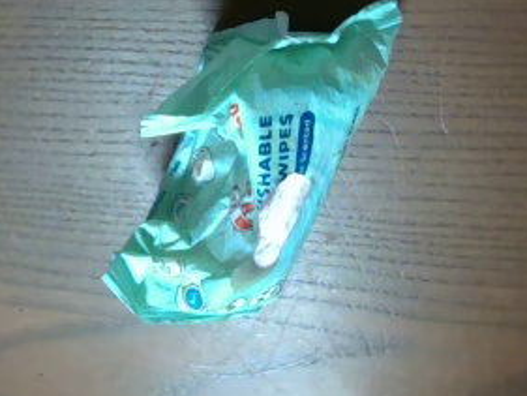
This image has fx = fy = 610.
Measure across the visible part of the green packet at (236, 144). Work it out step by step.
Physical size ≈ 5.3 cm
Opposite edges: (160, 108), (327, 187)
Size in the image = √((327 − 160)² + (187 − 108)²) = 185 px
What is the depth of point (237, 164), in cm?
18.1
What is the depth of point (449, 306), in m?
0.24
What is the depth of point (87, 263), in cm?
24.3
